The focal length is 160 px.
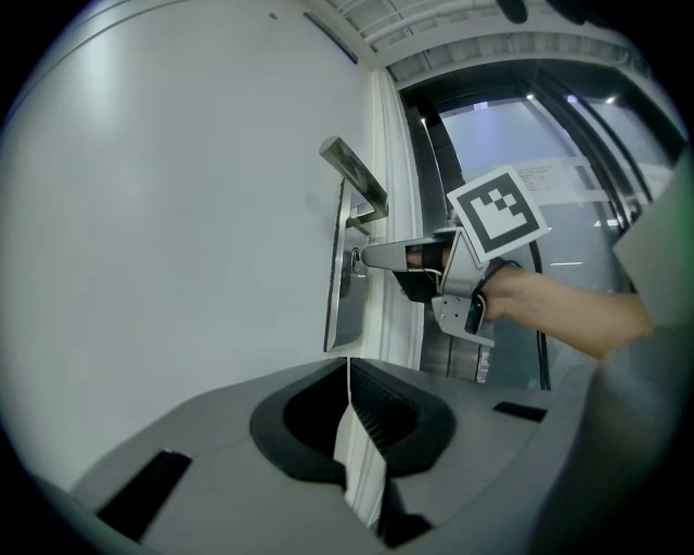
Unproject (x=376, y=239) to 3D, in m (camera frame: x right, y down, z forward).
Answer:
(0.051, -0.069, 0.280)

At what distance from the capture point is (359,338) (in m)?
0.237

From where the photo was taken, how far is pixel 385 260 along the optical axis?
0.182 m

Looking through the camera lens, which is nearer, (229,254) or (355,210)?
(229,254)

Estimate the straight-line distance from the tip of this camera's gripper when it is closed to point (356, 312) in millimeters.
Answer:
119

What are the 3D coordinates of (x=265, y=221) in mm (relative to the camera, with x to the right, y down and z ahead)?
(-79, -54, 142)

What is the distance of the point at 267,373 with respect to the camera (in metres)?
0.132

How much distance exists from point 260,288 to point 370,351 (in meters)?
0.187

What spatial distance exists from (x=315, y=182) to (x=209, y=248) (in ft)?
0.493

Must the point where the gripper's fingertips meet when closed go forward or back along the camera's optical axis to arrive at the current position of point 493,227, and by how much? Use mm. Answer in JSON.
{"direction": "back", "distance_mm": 20}

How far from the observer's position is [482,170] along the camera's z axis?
520 millimetres

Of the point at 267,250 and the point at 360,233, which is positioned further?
the point at 360,233

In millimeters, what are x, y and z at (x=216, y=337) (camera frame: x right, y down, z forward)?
(-103, 47, 103)

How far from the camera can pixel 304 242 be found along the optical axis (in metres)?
0.178

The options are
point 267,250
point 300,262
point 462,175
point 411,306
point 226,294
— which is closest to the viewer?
point 226,294

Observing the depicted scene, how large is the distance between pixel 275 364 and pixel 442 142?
112.3cm

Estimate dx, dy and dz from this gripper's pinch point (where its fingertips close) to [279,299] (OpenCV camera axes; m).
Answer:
(-0.074, -0.033, 0.041)

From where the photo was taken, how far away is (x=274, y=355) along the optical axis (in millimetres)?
141

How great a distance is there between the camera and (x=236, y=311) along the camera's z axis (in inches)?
4.68

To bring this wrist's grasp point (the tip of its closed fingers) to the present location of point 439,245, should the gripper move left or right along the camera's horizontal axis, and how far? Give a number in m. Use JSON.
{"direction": "right", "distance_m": 0.076}

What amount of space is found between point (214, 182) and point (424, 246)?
0.197m

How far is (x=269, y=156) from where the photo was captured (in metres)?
0.142

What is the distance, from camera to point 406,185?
13.65 inches

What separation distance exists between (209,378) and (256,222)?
0.140 meters

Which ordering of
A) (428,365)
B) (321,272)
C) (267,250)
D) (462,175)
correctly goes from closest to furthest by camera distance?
(267,250), (321,272), (428,365), (462,175)

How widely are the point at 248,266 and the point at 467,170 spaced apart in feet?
2.955
